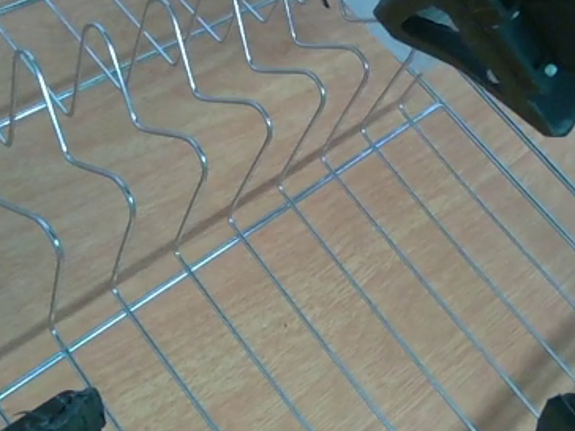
From where the picture was taken, point (105, 284) is about 297 millimetres away.
The z-distance from the camera to the dish rack @ (196, 142) is 334 millimetres.
Measured from the camera, point (455, 82) is 396 millimetres away.
The distance between the lens and point (43, 318) is 285 millimetres.
In camera coordinates, point (136, 13) has a depth of 365 millimetres.
Point (215, 368) has a depth from the camera of 290 millimetres.
